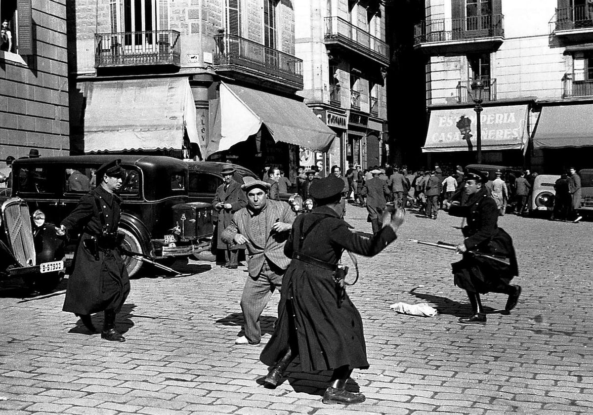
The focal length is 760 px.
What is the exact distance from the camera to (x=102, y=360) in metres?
6.45

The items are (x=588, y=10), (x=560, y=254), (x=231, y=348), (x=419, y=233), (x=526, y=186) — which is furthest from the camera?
(x=588, y=10)

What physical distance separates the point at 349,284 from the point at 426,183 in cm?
2058

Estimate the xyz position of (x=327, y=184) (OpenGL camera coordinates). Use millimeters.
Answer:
(221, 162, -5316)

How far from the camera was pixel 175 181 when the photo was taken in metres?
12.3

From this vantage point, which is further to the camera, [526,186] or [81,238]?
[526,186]

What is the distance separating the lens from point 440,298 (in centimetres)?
968

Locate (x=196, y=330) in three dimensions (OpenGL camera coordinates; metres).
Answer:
(-1.02, -1.26, -7.72)

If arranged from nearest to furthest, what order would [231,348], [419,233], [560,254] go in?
[231,348]
[560,254]
[419,233]

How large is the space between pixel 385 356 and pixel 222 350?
1.47 m

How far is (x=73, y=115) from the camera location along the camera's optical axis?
22.9 m

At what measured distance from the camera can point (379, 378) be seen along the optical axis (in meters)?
5.87

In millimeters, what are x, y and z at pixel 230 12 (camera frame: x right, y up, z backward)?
(-2140, 6276, -24312)

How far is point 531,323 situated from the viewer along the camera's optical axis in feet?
26.2

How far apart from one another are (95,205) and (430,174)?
2032 cm

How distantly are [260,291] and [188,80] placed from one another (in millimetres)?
16313

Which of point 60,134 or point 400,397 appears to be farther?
point 60,134

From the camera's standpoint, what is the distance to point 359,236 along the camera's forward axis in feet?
16.7

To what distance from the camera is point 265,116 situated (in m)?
22.8

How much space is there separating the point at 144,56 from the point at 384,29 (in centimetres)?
2101

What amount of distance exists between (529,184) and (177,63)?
12885mm

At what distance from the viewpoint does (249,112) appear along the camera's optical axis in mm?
22594

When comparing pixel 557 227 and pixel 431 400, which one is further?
pixel 557 227
